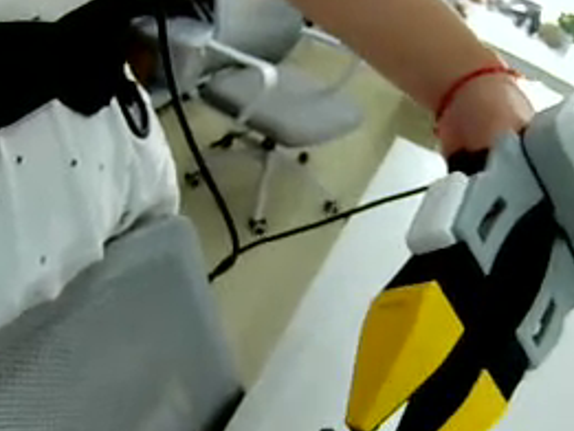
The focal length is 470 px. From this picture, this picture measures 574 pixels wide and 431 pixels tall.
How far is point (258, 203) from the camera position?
1.665 meters

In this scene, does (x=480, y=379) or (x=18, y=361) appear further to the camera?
(x=18, y=361)

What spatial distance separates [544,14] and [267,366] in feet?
10.995

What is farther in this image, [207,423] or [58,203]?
[207,423]

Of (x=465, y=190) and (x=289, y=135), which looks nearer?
(x=465, y=190)

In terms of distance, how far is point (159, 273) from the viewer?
0.887 feet

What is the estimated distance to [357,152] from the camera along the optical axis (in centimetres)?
219.5

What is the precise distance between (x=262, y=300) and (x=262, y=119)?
55.6 cm

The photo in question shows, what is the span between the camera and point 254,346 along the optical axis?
1.269 m

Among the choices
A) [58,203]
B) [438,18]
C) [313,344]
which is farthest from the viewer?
[313,344]

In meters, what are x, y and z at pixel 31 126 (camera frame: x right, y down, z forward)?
(-0.093, -0.033, 0.150)

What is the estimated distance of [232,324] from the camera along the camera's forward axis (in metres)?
1.305

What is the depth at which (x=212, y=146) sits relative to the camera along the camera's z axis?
76.38 inches

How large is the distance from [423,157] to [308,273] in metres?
0.879

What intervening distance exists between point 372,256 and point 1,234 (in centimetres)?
41.3

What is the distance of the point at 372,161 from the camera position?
217.5 cm

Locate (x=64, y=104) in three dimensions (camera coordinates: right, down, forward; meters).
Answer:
(-0.088, -0.045, 0.168)

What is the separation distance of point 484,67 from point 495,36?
223.6 centimetres

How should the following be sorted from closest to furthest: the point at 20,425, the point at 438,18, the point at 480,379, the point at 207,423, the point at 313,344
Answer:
1. the point at 480,379
2. the point at 20,425
3. the point at 438,18
4. the point at 207,423
5. the point at 313,344

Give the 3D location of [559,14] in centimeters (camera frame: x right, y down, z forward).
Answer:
(175.8, -136.2, 249.8)

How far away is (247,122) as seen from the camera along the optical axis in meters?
1.463

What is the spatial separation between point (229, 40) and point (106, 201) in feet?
4.576

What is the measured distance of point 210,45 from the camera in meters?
1.389
